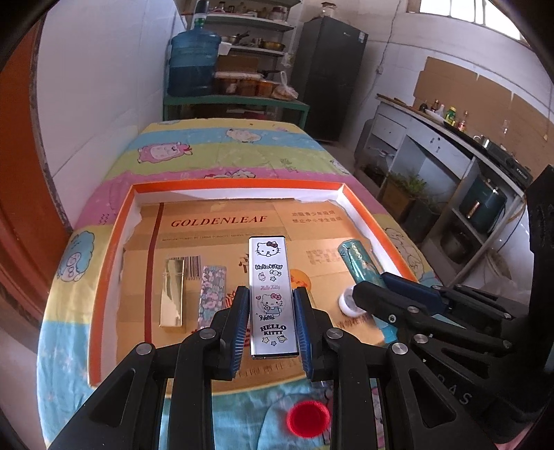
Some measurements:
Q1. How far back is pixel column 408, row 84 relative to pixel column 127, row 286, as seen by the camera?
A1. 114.6 centimetres

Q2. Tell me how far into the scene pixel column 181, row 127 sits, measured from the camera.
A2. 48.6 centimetres

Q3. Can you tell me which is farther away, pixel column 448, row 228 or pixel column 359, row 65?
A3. Pixel column 359, row 65

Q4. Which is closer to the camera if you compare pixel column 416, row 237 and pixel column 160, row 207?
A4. Pixel column 160, row 207

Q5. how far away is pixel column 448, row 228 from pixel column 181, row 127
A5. 145.1 centimetres

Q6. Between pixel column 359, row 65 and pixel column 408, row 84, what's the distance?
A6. 61.2 centimetres

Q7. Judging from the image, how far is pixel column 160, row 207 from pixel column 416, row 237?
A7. 137.2 centimetres

